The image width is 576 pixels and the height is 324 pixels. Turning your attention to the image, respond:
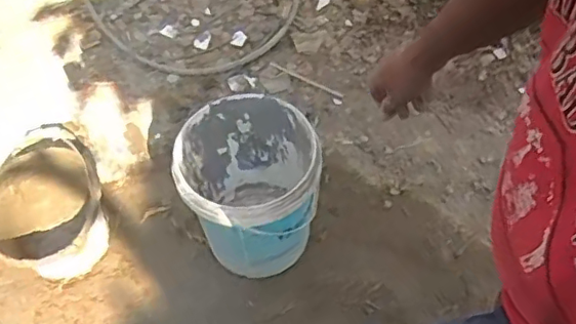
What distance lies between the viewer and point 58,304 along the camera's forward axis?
1.502 meters

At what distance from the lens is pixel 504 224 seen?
1.508ft

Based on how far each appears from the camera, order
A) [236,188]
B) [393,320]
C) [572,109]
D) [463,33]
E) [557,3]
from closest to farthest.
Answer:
[572,109], [557,3], [463,33], [393,320], [236,188]

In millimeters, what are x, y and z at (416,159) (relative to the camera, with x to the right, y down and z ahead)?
(377, -8, 1747)

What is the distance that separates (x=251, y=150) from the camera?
4.971 ft

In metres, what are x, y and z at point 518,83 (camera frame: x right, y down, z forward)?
(0.713, -0.243, 1.847)

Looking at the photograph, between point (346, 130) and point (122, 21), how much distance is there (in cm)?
88.3

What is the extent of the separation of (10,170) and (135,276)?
41.0 centimetres

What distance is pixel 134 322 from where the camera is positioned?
1483 millimetres

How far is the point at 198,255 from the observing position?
5.143ft

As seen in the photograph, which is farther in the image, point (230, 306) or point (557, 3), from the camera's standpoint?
point (230, 306)

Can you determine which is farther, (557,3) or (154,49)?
(154,49)

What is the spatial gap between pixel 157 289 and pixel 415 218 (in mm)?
710

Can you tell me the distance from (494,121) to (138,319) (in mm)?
1176

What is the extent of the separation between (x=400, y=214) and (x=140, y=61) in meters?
0.971

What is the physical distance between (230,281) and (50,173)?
54.6cm

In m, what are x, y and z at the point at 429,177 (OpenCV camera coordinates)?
(0.407, 0.046, 1.709)

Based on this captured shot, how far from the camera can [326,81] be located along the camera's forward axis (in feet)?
6.255

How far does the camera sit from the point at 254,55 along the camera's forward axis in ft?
6.437

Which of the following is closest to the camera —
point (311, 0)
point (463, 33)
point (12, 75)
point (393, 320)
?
point (463, 33)

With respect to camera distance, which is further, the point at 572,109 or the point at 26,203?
the point at 26,203

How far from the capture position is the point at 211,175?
60.19 inches

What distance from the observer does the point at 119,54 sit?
77.41 inches
